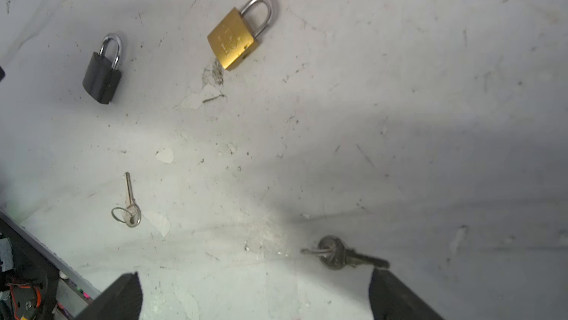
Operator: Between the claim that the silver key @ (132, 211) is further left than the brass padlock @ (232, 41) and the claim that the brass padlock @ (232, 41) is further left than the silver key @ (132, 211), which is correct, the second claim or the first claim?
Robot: The first claim
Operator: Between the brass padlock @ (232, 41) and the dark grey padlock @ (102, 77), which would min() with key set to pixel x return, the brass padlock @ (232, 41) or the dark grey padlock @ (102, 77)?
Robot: The dark grey padlock
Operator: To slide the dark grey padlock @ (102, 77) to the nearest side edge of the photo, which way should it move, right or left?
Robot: Left
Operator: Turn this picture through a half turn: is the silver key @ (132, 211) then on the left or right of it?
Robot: Right
